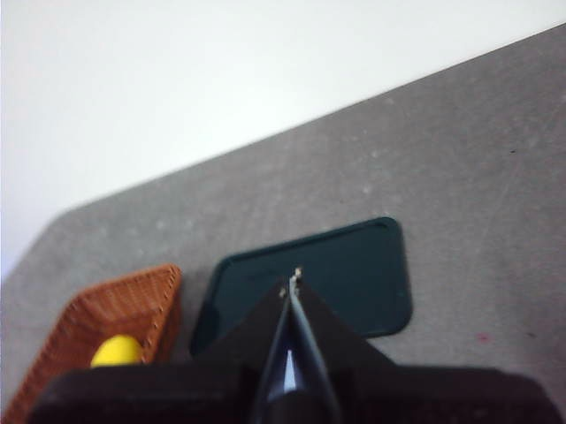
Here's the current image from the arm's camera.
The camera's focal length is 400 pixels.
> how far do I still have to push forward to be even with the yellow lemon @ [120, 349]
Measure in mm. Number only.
269
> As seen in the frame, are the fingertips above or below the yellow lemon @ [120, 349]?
above
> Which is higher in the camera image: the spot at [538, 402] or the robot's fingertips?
the robot's fingertips
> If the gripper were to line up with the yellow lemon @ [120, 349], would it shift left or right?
left
